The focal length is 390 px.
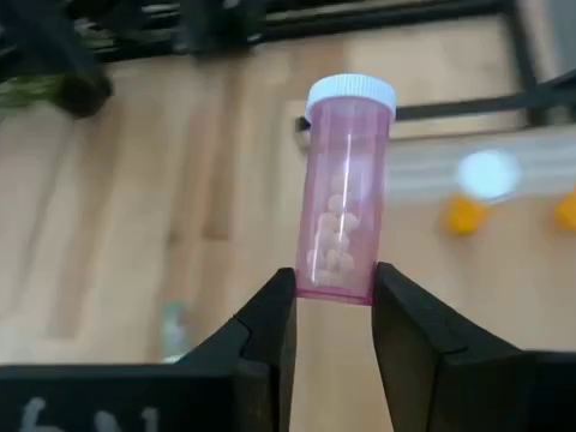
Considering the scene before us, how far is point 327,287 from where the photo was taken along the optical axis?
10.8 centimetres

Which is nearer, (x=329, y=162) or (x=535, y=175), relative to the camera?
(x=329, y=162)

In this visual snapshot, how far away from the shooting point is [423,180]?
258 mm

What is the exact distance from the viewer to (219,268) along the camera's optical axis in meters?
0.426

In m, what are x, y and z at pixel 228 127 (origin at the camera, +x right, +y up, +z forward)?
(-0.076, 0.113, 0.499)

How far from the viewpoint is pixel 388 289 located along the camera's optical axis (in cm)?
8.8

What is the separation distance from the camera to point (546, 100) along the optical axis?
40.2cm

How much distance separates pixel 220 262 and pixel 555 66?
0.439 meters

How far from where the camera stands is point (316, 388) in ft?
1.176

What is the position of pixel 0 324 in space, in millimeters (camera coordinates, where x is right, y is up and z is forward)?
(-338, -128, 453)

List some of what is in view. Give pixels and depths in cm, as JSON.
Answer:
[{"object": "pink white-capped bottle", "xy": [345, 191], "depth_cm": 10.9}]

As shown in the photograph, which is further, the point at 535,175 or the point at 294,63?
the point at 294,63

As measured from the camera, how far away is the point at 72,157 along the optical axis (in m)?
0.535

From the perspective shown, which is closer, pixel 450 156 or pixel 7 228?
pixel 450 156

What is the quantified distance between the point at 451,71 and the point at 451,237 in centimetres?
30.7

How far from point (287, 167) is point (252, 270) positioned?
0.421 feet

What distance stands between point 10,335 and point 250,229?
30.4 cm

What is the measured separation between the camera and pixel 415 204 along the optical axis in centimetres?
25.4
